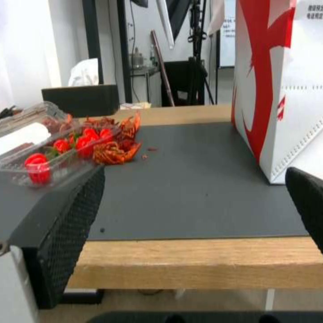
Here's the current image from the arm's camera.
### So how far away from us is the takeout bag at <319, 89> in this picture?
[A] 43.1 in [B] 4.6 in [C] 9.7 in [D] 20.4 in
[C] 9.7 in

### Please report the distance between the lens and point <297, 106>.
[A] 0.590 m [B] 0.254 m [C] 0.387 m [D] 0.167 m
[B] 0.254 m

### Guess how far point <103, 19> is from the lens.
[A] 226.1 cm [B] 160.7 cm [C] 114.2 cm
[C] 114.2 cm

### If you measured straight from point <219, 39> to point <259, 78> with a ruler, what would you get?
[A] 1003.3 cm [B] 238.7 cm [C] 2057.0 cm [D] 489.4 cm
[B] 238.7 cm

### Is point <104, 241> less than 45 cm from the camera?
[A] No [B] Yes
[B] Yes

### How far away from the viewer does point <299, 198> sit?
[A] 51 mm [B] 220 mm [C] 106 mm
[C] 106 mm

